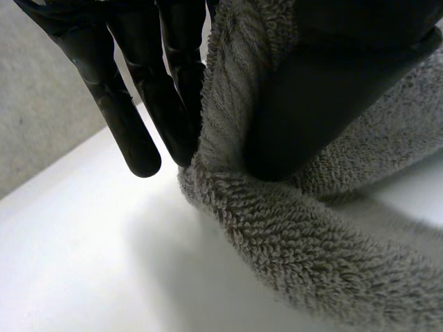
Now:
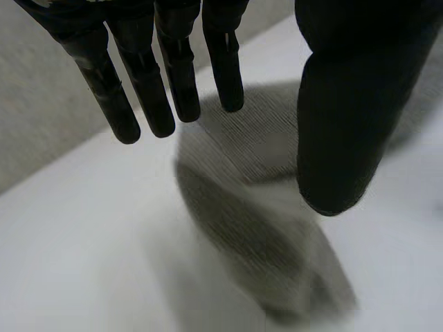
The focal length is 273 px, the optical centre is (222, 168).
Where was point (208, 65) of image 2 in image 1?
hidden
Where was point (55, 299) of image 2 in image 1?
out of view
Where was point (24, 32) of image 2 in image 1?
out of view
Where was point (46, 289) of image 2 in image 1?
out of view
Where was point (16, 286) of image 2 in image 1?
out of view
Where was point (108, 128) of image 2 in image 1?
[70, 150]
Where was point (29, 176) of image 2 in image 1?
out of view
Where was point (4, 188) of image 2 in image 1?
out of view
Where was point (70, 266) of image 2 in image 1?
out of view
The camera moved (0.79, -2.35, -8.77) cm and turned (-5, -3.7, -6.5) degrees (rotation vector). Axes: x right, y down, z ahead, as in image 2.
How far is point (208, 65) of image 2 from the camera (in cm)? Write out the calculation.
Match in image 1: hidden, so can't triangulate
Estimated depth: about 77.4 cm
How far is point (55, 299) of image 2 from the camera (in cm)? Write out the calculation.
Match in image 1: out of view, so can't triangulate
Estimated depth: about 28.8 cm
